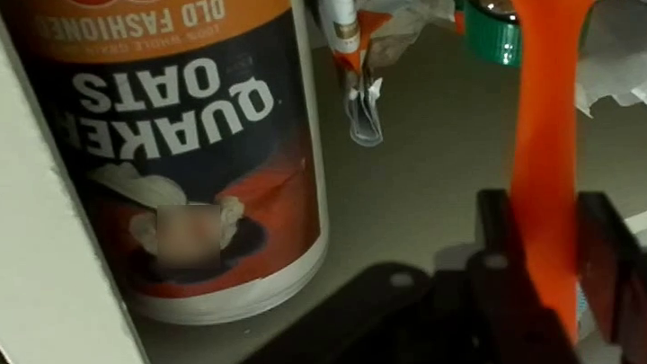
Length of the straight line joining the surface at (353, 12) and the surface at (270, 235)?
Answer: 122 millimeters.
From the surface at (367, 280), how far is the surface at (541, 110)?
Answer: 70 millimeters.
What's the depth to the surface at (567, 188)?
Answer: 157 millimeters.
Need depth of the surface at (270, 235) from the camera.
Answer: 351 millimeters.
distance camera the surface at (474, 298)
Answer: 114 millimeters.
